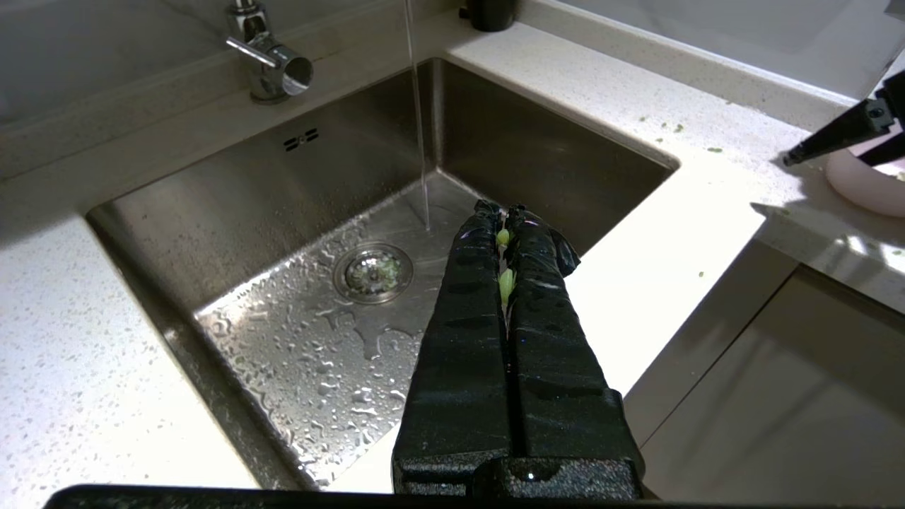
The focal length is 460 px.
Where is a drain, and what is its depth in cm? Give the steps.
Pixel: (372, 273)
Opposite edges: (334, 273), (412, 273)
Apparent size = 412 - 334 = 78 px
Real size: about 11.3 cm
Distance = focal length * real size / apparent size = 460 * 11.3 / 78 = 66.6 cm
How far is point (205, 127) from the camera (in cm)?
54.7
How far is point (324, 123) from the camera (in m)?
0.606
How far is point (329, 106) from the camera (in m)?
0.598
